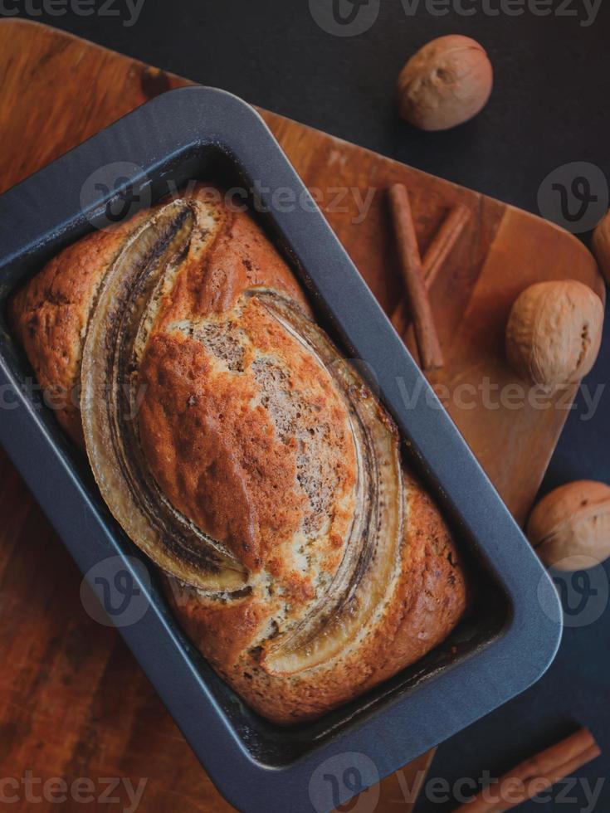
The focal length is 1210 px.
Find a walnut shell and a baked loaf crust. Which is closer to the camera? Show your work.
Walnut shell: pixel (445, 83), depth ≈ 52.9 cm
Baked loaf crust: pixel (243, 454), depth ≈ 43.4 cm
Depths: 43.4 < 52.9
Answer: baked loaf crust
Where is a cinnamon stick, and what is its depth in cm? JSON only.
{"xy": [414, 279], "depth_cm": 51.6}
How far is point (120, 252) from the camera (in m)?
0.460
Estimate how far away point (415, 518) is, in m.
0.459
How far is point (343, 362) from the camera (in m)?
0.456
